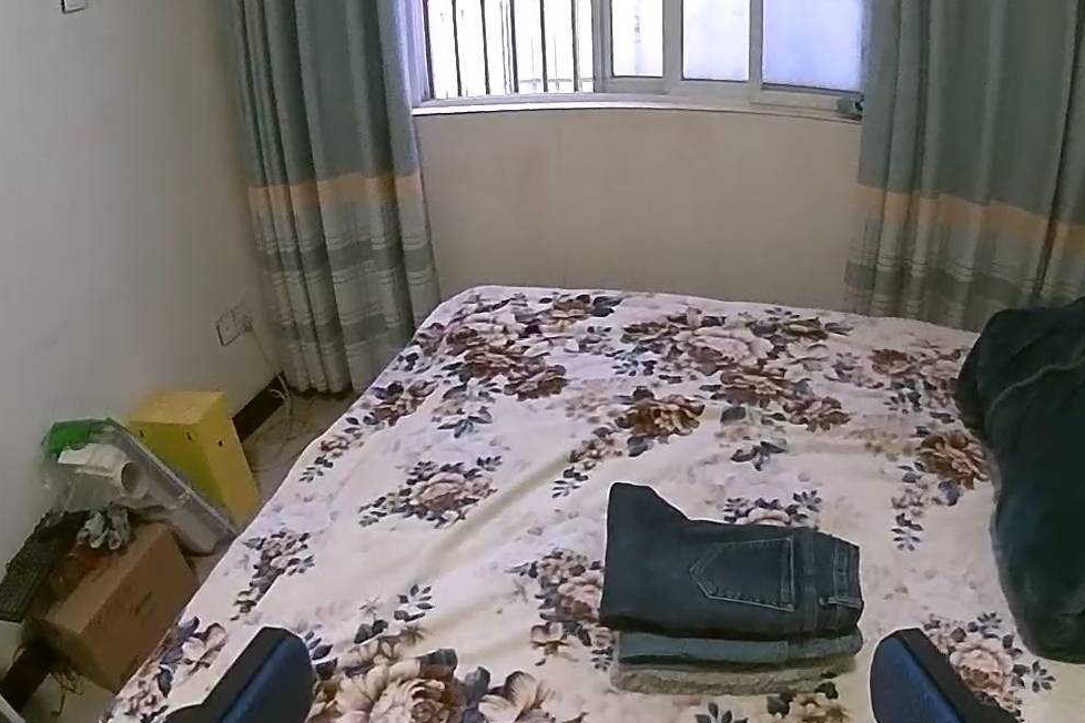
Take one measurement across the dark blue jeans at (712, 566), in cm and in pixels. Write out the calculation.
Actual span ≈ 30.2 cm
Edge pixels: (606, 555), (859, 583)
Span in pixels = √((859 - 606)² + (583 - 555)²) = 255 px
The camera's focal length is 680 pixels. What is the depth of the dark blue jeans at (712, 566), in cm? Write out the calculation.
Distance from the camera = focal length · actual span / span in pixels = 680 · 30.2 / 255 = 80.5 cm
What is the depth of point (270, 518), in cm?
110.2
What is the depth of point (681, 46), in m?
1.667
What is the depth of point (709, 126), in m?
1.655
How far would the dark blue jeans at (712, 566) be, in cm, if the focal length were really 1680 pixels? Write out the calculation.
Distance from the camera = focal length · actual span / span in pixels = 1680 · 30.2 / 255 = 199.0 cm
